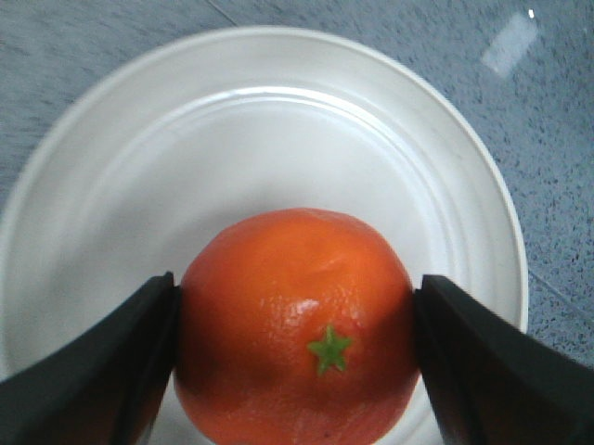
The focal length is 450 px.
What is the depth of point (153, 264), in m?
0.178
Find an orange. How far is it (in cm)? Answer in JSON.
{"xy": [295, 356], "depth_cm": 9.6}
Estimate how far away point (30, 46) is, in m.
0.188
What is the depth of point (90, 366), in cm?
7.3
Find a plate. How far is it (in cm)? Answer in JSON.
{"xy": [227, 125], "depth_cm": 19.4}
